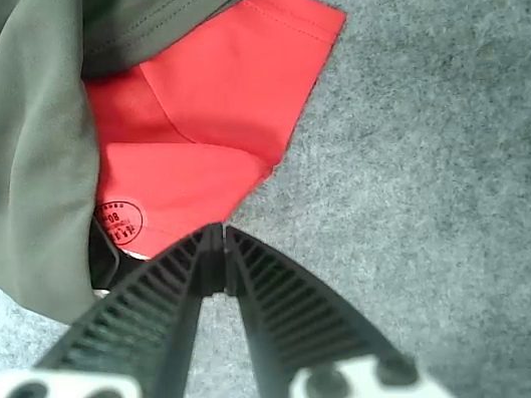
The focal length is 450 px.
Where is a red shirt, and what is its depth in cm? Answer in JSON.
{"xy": [223, 108], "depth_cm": 23.8}
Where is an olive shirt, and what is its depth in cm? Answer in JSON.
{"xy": [22, 67], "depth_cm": 20.1}
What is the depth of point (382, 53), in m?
0.238
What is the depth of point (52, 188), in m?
0.203
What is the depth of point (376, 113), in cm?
24.2
